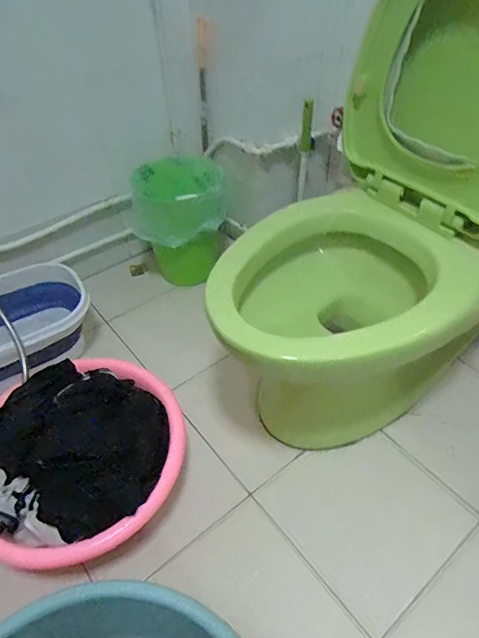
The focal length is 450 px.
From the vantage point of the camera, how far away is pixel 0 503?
28.08 inches

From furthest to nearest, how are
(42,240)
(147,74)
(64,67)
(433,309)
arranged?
(42,240)
(147,74)
(64,67)
(433,309)

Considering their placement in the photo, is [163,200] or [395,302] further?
[163,200]

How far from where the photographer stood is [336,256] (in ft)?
2.772

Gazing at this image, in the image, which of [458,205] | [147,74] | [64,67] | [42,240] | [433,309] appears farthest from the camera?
[42,240]

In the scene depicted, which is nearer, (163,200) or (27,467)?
(27,467)

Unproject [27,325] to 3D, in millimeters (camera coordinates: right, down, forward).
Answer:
(-538, 17, 1130)

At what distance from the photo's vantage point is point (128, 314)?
1.199 meters

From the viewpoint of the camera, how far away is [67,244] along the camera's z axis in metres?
1.248

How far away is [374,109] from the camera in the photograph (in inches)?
30.84

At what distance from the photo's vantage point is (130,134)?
3.721 feet

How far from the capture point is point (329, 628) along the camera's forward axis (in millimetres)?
704

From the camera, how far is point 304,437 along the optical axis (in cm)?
90.3

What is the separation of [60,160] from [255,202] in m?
0.484

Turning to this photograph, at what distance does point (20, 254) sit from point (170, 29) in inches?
26.45

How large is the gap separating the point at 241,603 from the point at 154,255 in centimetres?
92.6

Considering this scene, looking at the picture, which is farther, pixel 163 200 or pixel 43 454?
pixel 163 200

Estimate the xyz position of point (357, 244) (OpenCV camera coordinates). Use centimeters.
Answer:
(22.2, -14.0, 84.0)

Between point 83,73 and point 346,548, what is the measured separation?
40.91 inches

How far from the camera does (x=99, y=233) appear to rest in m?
1.267

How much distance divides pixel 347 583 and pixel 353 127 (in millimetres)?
802

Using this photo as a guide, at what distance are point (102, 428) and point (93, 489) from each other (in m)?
0.102

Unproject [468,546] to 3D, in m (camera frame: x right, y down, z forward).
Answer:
(0.395, 0.394, 0.771)
